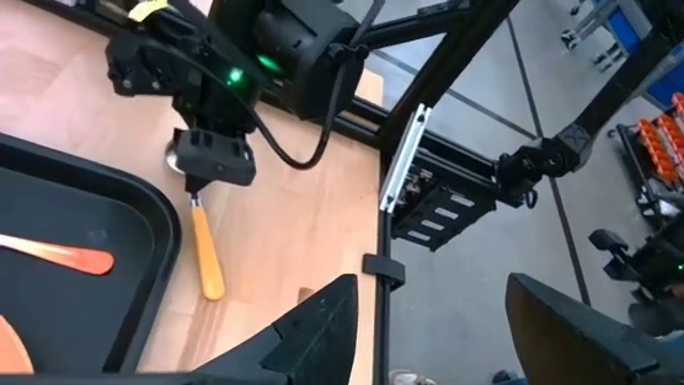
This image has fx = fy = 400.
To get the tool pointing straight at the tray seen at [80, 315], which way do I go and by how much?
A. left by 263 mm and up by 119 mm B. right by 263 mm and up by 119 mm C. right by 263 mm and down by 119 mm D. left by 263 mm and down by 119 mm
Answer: D.
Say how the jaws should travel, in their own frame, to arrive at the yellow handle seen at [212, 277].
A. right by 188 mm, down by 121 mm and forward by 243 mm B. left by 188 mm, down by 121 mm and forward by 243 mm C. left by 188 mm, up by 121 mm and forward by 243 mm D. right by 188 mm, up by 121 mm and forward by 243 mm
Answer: B.
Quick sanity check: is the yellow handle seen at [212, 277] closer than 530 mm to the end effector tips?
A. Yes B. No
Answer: A.
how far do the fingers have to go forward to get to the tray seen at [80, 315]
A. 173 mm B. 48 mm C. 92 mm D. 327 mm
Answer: A.
